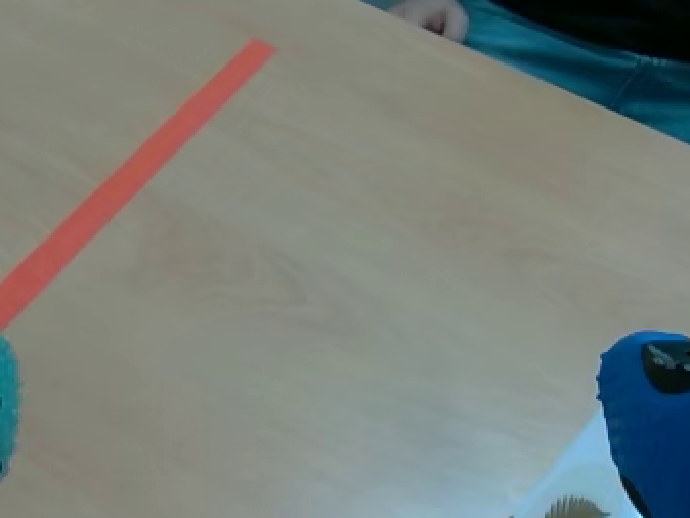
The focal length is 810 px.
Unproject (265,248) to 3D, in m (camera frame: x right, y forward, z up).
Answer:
(-0.045, 0.462, 0.005)

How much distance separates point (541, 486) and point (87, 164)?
1.032 ft

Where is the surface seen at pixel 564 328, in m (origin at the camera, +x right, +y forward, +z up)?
(0.127, 0.459, -0.040)

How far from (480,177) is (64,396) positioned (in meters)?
0.293

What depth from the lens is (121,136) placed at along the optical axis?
0.502 meters

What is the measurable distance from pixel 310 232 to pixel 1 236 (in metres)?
0.167

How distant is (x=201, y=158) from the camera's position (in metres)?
0.501

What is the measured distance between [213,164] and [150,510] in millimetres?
223

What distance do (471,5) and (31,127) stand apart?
55.7 centimetres

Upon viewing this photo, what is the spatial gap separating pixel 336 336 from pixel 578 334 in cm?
14.2

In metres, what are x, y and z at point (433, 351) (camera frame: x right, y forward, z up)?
(0.048, 0.434, -0.050)

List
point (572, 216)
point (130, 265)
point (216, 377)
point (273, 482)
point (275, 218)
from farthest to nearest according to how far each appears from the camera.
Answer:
point (572, 216), point (275, 218), point (130, 265), point (216, 377), point (273, 482)

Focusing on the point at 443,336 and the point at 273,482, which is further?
the point at 443,336

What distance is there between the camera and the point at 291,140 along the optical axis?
1.721ft

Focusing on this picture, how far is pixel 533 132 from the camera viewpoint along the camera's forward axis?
0.572 meters

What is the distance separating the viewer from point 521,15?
2.881 feet

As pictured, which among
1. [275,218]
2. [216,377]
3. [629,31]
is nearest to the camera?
[216,377]

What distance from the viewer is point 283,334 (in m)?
0.426

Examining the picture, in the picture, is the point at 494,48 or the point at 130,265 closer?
the point at 130,265

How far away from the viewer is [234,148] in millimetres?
512

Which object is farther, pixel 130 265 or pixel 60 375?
pixel 130 265

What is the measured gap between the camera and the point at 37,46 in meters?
0.543

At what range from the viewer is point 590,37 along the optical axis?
2.812 feet
